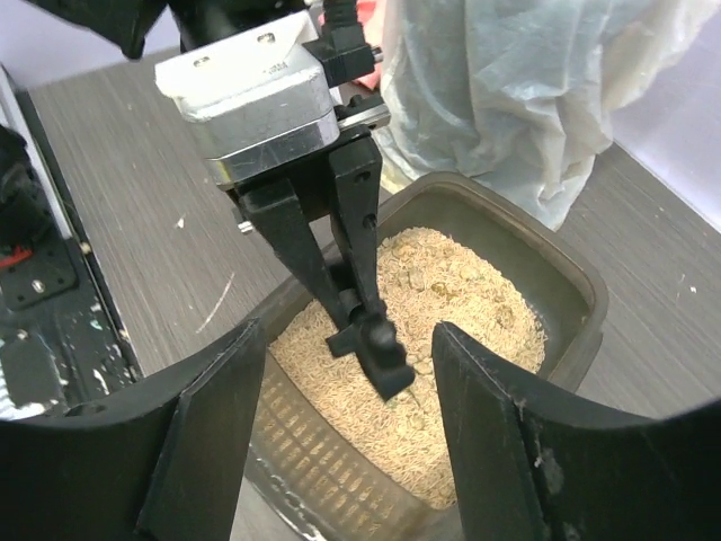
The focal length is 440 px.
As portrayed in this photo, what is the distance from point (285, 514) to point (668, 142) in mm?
674

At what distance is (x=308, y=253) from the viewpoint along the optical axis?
0.694 ft

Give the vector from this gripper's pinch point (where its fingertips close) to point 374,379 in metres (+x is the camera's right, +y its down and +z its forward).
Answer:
(0.014, 0.044, 0.113)

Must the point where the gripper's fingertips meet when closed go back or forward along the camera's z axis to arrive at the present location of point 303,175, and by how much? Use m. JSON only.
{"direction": "forward", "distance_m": 0.040}

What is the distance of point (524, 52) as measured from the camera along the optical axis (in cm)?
34.8

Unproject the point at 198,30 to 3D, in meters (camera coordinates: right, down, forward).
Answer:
(-0.075, -0.118, 0.211)

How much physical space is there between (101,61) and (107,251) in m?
0.351

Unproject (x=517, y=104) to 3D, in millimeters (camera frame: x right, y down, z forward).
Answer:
(141, -148, 380)

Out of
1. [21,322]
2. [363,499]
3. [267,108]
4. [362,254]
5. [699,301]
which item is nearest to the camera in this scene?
[267,108]

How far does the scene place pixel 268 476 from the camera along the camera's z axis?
33.6 centimetres

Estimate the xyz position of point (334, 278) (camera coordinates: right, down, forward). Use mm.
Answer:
(-11, 2, 246)

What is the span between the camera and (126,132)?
0.590 meters

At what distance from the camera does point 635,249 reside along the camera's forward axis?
55.6 cm

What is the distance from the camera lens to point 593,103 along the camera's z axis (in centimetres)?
39.9

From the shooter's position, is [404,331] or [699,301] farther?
[699,301]

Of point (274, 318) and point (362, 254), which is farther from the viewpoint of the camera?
point (274, 318)

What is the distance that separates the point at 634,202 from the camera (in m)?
0.595

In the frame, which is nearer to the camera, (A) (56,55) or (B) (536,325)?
(B) (536,325)

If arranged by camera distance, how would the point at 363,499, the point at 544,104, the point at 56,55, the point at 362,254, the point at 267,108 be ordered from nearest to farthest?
the point at 267,108 < the point at 362,254 < the point at 363,499 < the point at 544,104 < the point at 56,55

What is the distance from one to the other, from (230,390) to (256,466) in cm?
26.4

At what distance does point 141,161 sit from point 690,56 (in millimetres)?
706

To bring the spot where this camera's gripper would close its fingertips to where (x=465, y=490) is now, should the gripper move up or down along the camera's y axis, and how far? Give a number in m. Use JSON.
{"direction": "down", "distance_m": 0.034}

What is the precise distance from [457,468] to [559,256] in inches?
13.78

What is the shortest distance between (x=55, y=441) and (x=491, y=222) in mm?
476

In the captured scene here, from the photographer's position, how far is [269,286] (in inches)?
19.52

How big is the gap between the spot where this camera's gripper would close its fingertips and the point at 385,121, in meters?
0.097

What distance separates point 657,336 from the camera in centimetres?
50.0
